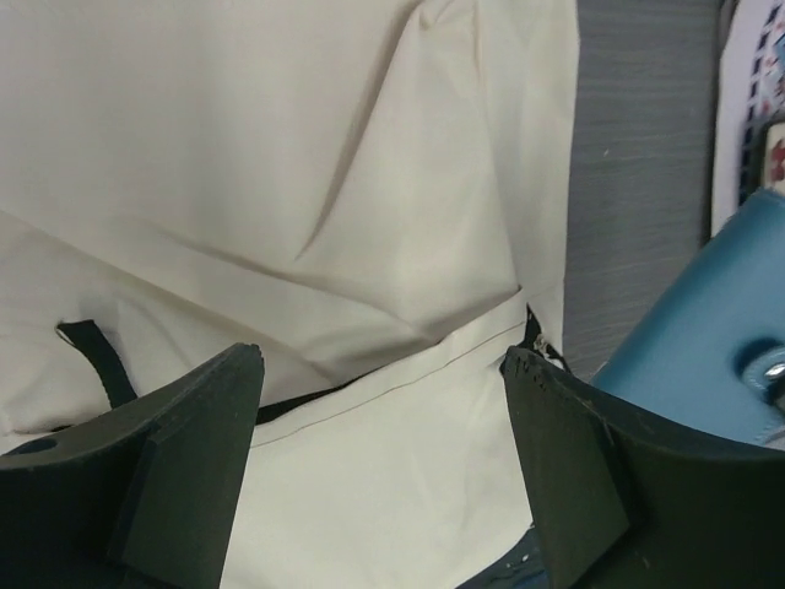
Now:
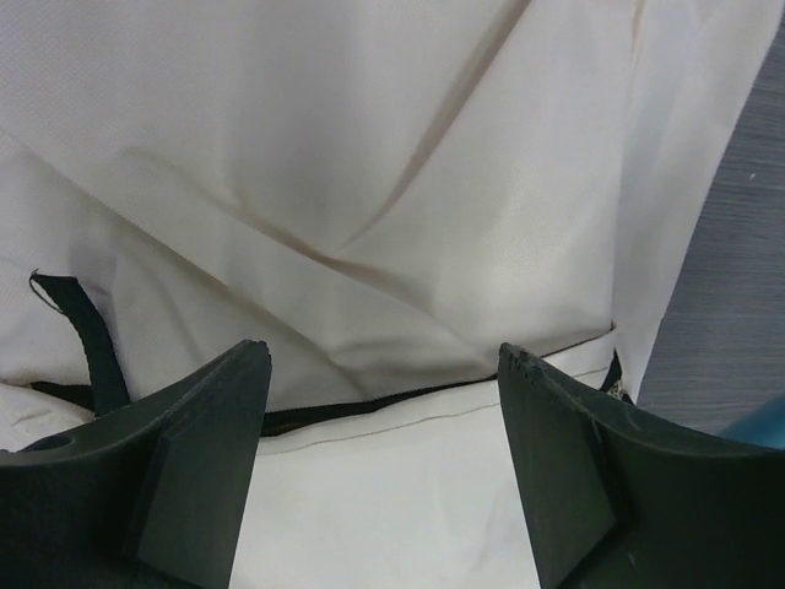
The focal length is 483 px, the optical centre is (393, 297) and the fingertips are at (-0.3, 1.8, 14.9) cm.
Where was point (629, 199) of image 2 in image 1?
[507, 186]
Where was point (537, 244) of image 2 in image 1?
[443, 235]
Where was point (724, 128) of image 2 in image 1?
[566, 119]
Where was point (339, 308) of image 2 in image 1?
[300, 312]
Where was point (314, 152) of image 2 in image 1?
[256, 194]
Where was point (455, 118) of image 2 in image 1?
[358, 148]
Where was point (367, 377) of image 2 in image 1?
[332, 366]
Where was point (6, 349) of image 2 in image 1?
[28, 402]
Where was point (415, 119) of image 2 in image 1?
[328, 155]
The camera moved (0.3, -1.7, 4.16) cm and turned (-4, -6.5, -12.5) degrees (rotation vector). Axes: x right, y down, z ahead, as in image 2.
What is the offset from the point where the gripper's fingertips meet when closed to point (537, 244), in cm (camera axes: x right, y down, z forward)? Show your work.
Match in image 1: (443, 235)
Lens distortion: small
Without the rotation = (443, 235) rotated by (4, 6.5, 12.5) degrees = (516, 218)
Parallax in y = 218 - 244 = -26 px
Pixels from centre = 218 - 297 = -79 px
Depth = (focal length * move down - pixels from centre * move ahead) / parallax = (483 * (-1.7) - (-79) * 4.16) / (-26) = (-821.1 - (-328.64)) / (-26) = -492.46 / (-26) = 18.9 cm
Right of the camera = (x - centre x) * depth / focal length = (537 - 393) * 18.9 / 483 = 5.6 cm
Down from the camera = (y - centre y) * depth / focal length = (244 - 297) * 18.9 / 483 = -2.1 cm
Offset = (right, down, depth) - fingertips = (5.6, -2.1, 18.9) - (-0.3, 1.8, 14.9) = (5.9, -3.9, 4.0) cm
Between the fingers? no
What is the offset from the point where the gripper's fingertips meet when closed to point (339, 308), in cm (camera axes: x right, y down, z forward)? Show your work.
Match in image 1: (300, 312)
Lens distortion: small
Without the rotation = (300, 312) rotated by (4, 6.5, 12.5) degrees = (358, 264)
Parallax in y = 264 - 308 = -44 px
Pixels from centre = 264 - 297 = -33 px
Depth = (focal length * move down - pixels from centre * move ahead) / parallax = (483 * (-1.7) - (-33) * 4.16) / (-44) = (-821.1 - (-137.28)) / (-44) = -683.82 / (-44) = 15.5 cm
Right of the camera = (x - centre x) * depth / focal length = (339 - 393) * 15.5 / 483 = -1.7 cm
Down from the camera = (y - centre y) * depth / focal length = (308 - 297) * 15.5 / 483 = 0.4 cm
Offset = (right, down, depth) - fingertips = (-1.7, 0.4, 15.5) - (-0.3, 1.8, 14.9) = (-1.4, -1.4, 0.6) cm
Between the fingers? maybe
